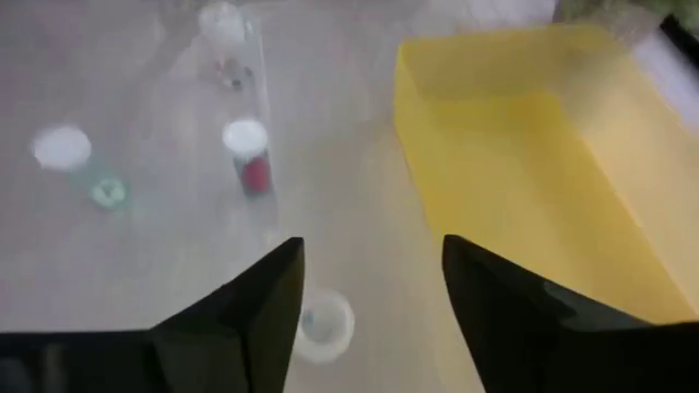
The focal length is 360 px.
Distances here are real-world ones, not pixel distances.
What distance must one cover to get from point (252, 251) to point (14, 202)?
17.4 cm

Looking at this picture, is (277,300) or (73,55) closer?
(277,300)

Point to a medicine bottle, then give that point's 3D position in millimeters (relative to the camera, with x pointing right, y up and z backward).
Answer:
[326, 325], at (-15, -82, -226)

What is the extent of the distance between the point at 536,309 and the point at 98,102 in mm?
350

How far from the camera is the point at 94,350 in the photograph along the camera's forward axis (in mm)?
35

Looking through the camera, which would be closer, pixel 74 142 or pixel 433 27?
pixel 74 142

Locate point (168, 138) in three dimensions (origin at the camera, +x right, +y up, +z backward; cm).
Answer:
(-14.5, 4.8, -28.2)

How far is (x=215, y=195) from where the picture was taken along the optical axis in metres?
0.26

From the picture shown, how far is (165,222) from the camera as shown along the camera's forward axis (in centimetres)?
25.0

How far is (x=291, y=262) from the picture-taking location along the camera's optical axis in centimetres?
8.7

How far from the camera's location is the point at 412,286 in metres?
0.24

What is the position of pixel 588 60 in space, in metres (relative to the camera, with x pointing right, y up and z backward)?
(0.213, 0.123, -0.311)

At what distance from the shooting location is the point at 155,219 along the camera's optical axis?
250 millimetres

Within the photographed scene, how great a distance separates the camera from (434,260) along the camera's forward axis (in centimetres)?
25.1

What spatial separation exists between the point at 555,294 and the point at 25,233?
312mm

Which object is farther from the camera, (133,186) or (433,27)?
(433,27)

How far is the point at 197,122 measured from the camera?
29.1cm

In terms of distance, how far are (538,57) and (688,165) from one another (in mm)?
142
